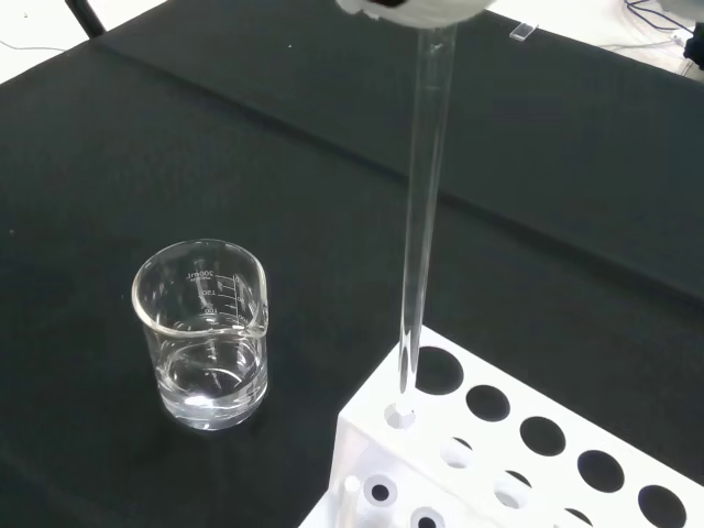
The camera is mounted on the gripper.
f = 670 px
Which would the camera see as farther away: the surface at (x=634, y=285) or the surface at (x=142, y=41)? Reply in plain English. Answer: Ranking the surface at (x=634, y=285) and the surface at (x=142, y=41) by depth, the farther comes out as the surface at (x=142, y=41).
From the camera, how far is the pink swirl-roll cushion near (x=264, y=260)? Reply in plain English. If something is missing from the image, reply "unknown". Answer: unknown
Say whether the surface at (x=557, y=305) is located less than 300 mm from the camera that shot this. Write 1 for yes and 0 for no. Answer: 0
